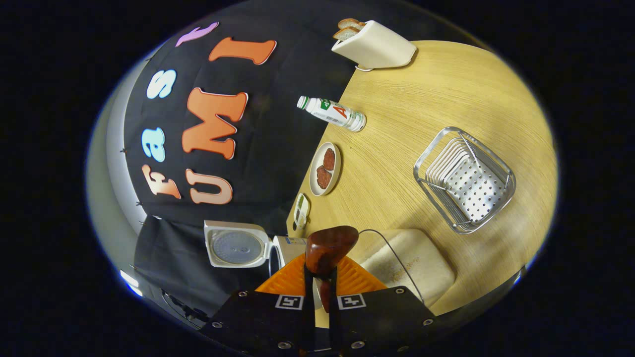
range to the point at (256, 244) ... 47.1cm
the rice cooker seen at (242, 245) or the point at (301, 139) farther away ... The point at (301, 139)
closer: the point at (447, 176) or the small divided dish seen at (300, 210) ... The point at (447, 176)
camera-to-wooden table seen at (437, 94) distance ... 18.6cm
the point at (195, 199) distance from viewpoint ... 74.8cm
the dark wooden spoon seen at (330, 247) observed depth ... 8.3cm
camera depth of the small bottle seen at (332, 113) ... 35.4cm
